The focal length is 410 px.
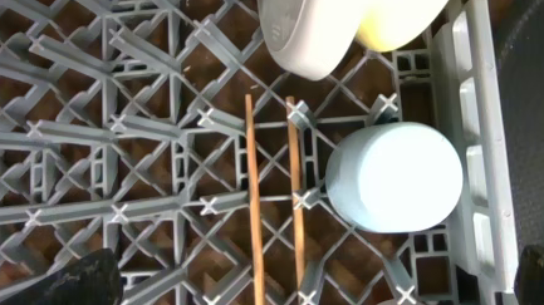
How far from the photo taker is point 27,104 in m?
0.360

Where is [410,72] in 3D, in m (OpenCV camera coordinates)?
(0.108, -0.063, 0.305)

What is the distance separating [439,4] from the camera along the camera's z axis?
0.682ft

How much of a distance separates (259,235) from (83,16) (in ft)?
0.778

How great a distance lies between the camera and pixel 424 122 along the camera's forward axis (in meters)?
0.305

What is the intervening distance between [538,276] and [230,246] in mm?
268

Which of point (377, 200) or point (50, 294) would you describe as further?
point (377, 200)

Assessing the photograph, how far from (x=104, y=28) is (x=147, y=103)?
74 mm

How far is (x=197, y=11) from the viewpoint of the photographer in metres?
0.344

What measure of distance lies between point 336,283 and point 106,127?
0.219m

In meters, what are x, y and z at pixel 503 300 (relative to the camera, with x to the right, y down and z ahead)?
(0.125, 0.080, 0.210)

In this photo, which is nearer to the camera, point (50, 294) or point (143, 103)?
point (50, 294)

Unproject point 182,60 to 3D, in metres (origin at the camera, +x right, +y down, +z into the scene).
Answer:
(-0.072, -0.076, 0.344)

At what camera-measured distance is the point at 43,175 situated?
1.152 feet

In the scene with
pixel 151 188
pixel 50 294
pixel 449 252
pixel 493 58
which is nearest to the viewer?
pixel 50 294

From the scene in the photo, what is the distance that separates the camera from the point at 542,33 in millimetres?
290

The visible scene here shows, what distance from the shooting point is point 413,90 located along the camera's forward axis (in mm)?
308

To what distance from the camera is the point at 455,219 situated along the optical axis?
27.6 centimetres

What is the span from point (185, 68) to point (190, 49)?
1.6cm

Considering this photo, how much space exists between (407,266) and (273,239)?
0.103 m

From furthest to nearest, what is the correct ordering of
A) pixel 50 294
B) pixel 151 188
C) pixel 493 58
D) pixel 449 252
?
pixel 151 188 > pixel 449 252 > pixel 493 58 > pixel 50 294

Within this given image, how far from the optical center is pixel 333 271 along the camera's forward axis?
0.314 metres

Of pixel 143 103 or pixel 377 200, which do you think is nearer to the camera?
pixel 377 200
